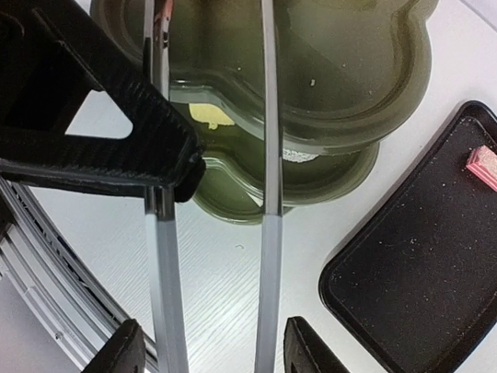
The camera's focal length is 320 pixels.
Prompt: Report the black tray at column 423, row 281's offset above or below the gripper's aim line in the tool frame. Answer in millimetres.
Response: down 173 mm

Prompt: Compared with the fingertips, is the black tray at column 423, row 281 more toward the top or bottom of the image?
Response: top

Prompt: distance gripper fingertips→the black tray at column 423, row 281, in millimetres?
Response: 352 mm

